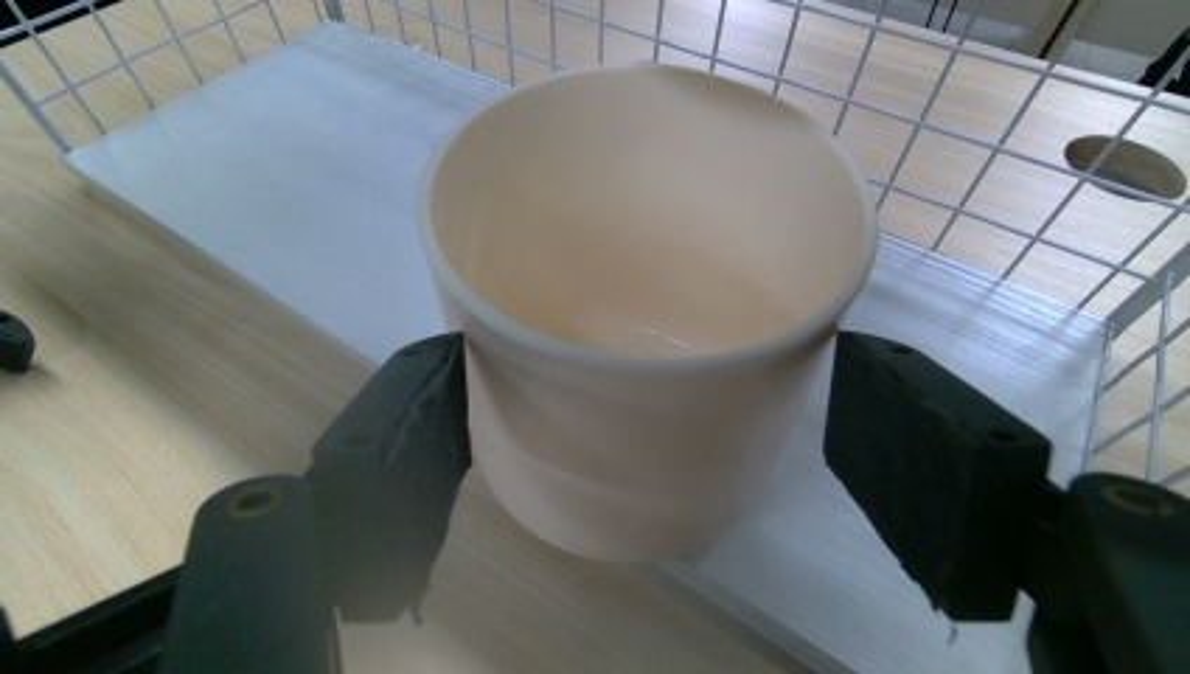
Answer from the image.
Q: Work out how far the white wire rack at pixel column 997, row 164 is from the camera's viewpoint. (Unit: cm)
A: Somewhere near 29.1 cm.
